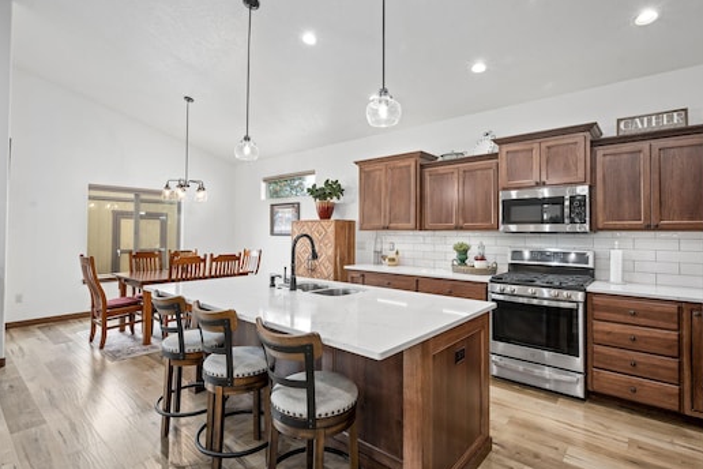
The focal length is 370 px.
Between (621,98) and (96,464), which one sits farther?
(621,98)

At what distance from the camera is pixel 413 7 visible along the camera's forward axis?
297cm

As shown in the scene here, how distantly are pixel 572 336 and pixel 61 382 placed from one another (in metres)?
4.42

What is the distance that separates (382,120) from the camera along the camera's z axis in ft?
7.62

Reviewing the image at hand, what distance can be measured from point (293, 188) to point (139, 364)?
147 inches

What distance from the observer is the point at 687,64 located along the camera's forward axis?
3.14 metres

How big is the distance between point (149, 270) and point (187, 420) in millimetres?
3168

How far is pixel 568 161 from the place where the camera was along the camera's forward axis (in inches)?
133

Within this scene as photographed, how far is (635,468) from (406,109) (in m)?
3.81

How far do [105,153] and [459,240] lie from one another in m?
5.62

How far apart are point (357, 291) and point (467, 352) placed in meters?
1.00

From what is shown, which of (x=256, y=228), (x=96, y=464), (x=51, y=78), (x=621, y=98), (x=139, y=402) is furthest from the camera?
(x=256, y=228)

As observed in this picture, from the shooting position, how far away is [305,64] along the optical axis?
401cm

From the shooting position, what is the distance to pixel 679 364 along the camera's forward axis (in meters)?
2.67

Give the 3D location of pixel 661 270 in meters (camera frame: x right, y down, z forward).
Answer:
(2.66, 0.32, 3.26)

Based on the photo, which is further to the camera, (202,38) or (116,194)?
(116,194)

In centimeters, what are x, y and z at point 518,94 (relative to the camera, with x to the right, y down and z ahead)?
(171, -143, 391)

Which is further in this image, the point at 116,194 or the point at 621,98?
the point at 116,194

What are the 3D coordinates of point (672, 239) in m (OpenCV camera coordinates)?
(2.71, 0.04, 3.21)

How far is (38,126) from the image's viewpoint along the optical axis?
5278 mm

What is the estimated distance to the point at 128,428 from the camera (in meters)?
2.51

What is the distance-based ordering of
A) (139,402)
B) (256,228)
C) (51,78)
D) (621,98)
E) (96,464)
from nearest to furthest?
(96,464) < (139,402) < (621,98) < (51,78) < (256,228)

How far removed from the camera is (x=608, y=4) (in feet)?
8.73
